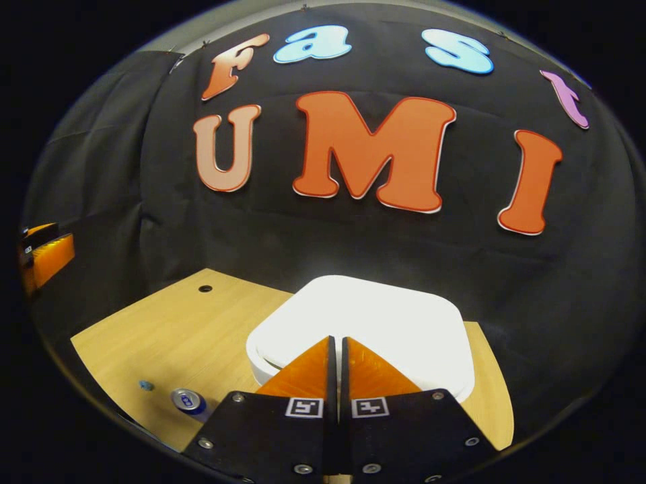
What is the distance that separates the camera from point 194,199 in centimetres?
67.1

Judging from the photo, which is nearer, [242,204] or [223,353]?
[223,353]

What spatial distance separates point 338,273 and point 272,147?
0.415 m

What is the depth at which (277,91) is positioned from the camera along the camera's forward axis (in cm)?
42.0

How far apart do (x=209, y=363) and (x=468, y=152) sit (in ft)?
2.474

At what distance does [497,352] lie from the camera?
40.0 centimetres

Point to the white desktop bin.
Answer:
(374, 316)

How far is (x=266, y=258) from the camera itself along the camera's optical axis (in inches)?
25.15

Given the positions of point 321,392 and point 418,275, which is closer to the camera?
point 321,392

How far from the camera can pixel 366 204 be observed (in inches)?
18.40

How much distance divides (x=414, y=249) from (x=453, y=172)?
0.220 m

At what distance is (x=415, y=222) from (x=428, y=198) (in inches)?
2.71

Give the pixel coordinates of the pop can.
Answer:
(189, 401)

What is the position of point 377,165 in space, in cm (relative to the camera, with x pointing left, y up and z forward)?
(-11.2, 18.5, 41.8)

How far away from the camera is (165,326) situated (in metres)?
0.421

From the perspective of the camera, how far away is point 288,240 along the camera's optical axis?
0.585m

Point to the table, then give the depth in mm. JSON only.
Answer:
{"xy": [172, 329], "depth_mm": 418}

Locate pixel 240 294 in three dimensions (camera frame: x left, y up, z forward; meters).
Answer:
(0.263, -0.188, 0.630)

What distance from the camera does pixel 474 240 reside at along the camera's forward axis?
0.405 metres
